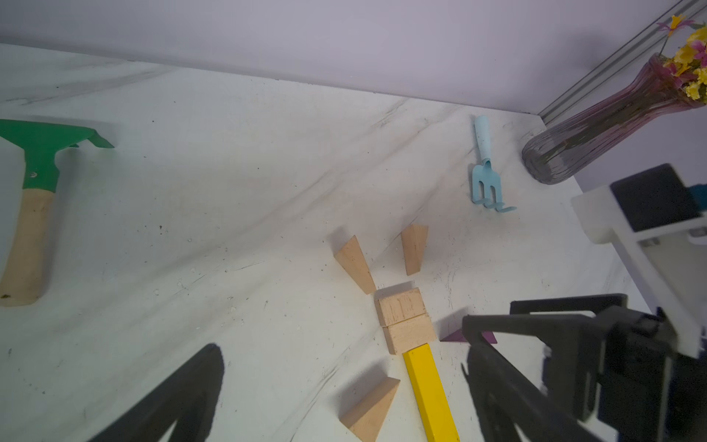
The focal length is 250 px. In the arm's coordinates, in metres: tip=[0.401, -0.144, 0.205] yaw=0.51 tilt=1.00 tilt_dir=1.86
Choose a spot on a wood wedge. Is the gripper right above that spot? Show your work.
Wood wedge: pixel (369, 405)
Where the gripper would land: (287, 359)
Offset right in the image ~ 0.080 m
Offset up in the image ~ -0.038 m
Image right, in the arm's axes = (cos(yaw), sin(yaw)) = (cos(0.51), sin(0.51)) = (0.873, 0.488)
Image up, in the arm's axes = (-sin(yaw), cos(yaw)) = (-0.488, 0.873)
Move = offset right * image right + offset up * image up = 0.080 * (0.873, 0.488) + (-0.038) * (-0.488, 0.873) = (0.088, 0.006) m
Goal = tip + move = (0.401, -0.144) + (0.088, 0.006) = (0.489, -0.138) m
Length of the move = sqrt(0.088**2 + 0.006**2) = 0.088 m
Lined up (within 0.02 m)? 0.088 >= 0.02, so no
